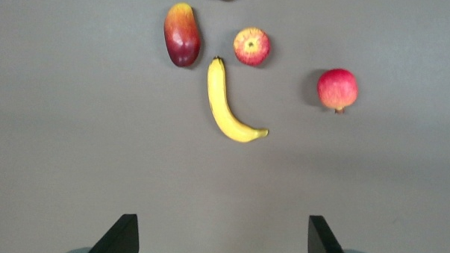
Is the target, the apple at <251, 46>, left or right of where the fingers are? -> right
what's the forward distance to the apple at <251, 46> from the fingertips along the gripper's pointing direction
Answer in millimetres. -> 385
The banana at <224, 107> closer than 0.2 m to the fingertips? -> no
